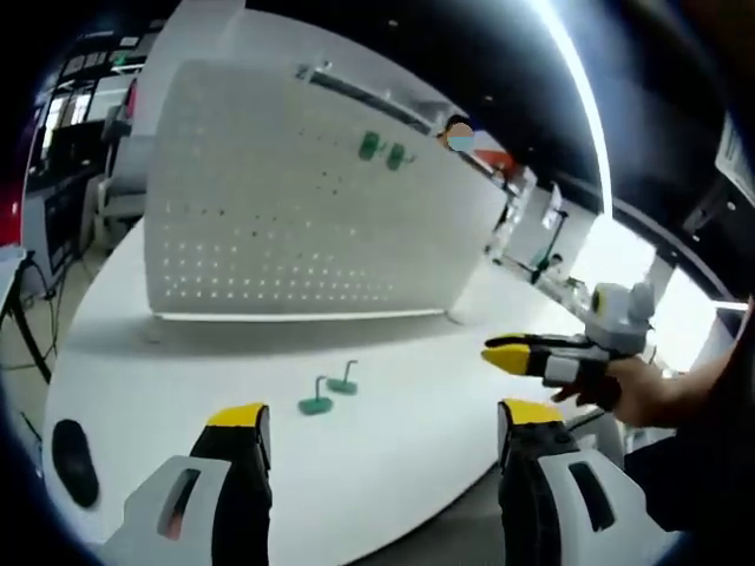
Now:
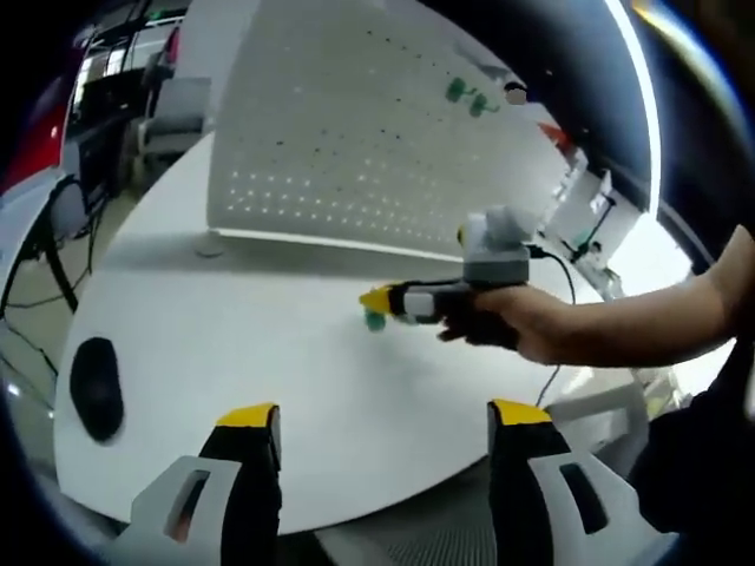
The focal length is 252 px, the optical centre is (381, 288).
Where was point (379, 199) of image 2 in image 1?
[307, 271]
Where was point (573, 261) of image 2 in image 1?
[534, 281]
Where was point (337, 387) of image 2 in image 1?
[280, 465]
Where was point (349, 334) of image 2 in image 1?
[288, 413]
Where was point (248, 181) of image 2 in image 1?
[179, 267]
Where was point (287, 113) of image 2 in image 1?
[205, 198]
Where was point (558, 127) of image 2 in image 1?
[504, 151]
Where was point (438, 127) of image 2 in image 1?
[357, 188]
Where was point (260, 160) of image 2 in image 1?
[187, 247]
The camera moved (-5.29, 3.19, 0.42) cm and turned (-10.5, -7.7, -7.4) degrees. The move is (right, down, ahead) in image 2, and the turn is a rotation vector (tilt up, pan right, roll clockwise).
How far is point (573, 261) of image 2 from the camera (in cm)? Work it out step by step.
In image 1: (534, 281)
Lens distortion: too large to triangulate
Estimated depth ~ 184.3 cm
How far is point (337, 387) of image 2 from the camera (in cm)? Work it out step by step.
In image 1: (280, 465)
Lens distortion: too large to triangulate
Estimated depth ~ 24.1 cm
